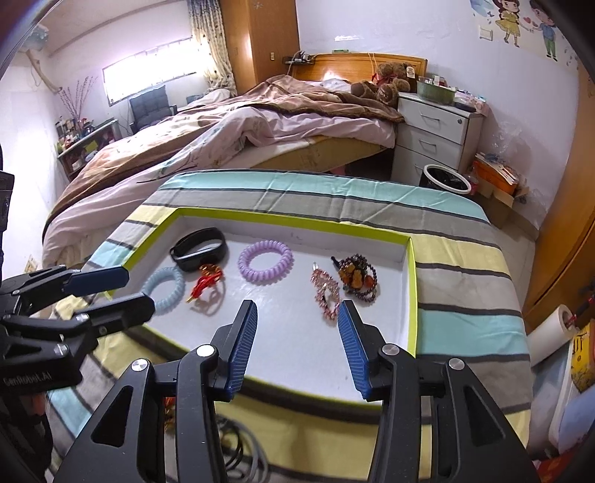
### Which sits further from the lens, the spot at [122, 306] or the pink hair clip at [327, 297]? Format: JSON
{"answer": "pink hair clip at [327, 297]"}

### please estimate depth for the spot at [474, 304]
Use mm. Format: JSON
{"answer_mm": 168}

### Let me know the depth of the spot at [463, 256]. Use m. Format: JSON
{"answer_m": 0.211}

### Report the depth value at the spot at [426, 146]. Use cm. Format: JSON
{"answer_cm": 94.0}

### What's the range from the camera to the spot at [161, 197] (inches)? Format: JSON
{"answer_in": 14.4}

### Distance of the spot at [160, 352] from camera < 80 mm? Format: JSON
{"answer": false}

